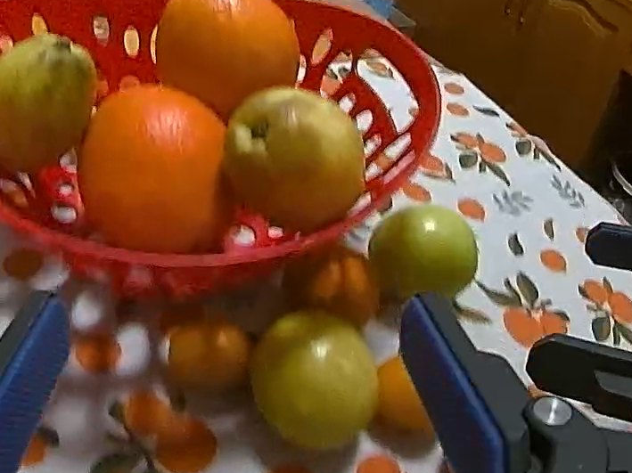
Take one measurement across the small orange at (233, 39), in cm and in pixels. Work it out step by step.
Real size ≈ 7.6 cm
Edge pixels: (158, 76), (285, 14)
Apparent size = sqrt((285 - 158)^2 + (76 - 14)^2) = 141 px
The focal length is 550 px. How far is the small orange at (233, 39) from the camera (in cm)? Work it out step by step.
Depth = focal length * real size / apparent size = 550 * 7.6 / 141 = 29.6 cm
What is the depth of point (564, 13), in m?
1.273
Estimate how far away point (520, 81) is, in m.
1.479
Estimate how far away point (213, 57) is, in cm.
27.3
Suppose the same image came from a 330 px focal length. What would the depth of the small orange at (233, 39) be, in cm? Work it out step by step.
Depth = focal length * real size / apparent size = 330 * 7.6 / 141 = 17.8 cm
